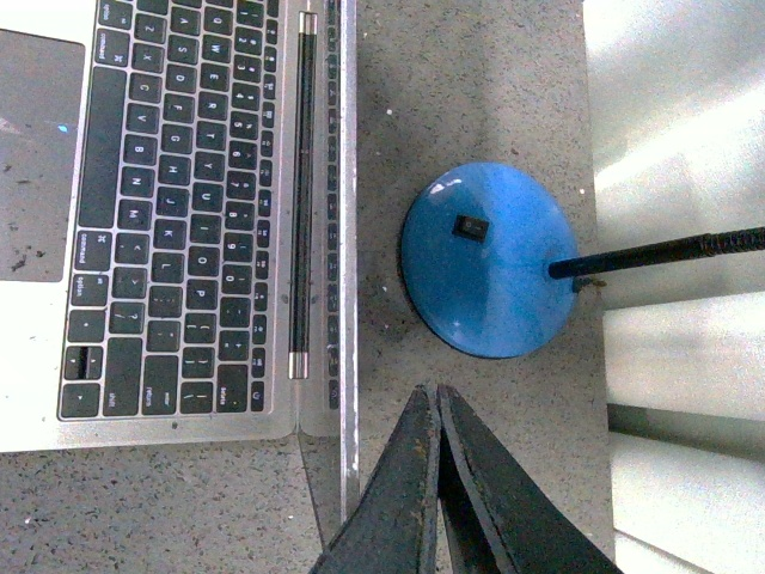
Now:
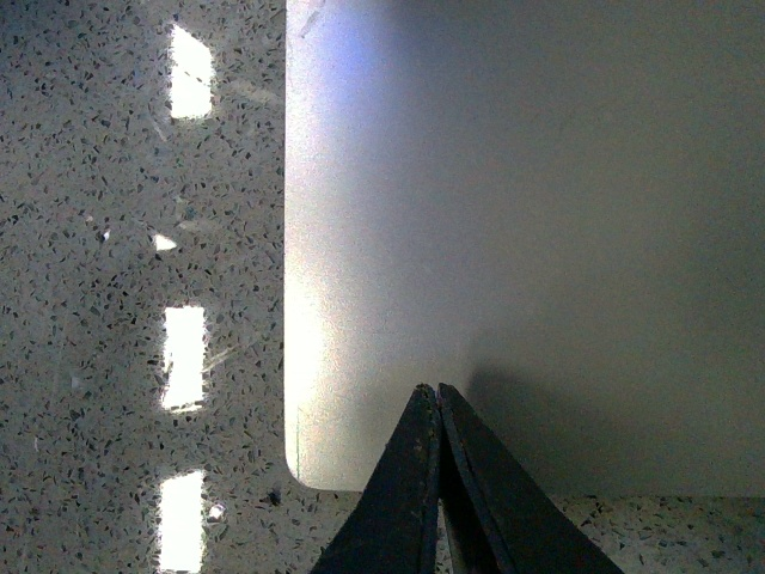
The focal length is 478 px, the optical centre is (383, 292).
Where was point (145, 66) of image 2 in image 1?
out of view
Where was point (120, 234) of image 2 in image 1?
out of view
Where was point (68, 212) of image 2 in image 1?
out of view
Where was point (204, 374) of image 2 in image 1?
out of view
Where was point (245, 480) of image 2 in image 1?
out of view
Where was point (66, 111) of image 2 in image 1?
out of view
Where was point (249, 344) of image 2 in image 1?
out of view
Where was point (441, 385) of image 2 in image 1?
on the gripper
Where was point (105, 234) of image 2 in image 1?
out of view
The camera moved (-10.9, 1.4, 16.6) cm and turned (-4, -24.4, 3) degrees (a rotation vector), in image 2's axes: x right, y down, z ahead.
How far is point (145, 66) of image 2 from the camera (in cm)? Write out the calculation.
Same point in image 1: out of view, so can't triangulate
Depth ≈ 15.3 cm
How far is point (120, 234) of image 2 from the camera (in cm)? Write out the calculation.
Same point in image 1: out of view, so can't triangulate
Depth ≈ 15.0 cm
